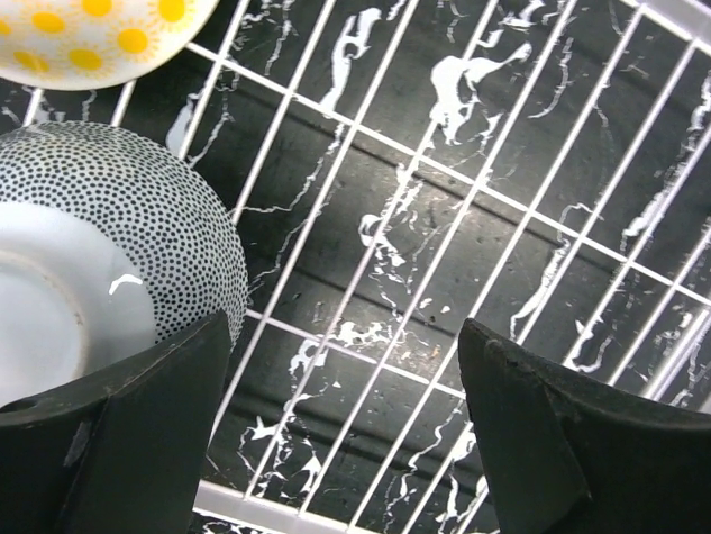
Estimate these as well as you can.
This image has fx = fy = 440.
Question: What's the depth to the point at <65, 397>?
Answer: About 7.8 cm.

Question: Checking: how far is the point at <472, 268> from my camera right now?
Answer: About 23.0 cm.

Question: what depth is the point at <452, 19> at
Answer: About 20.2 cm.

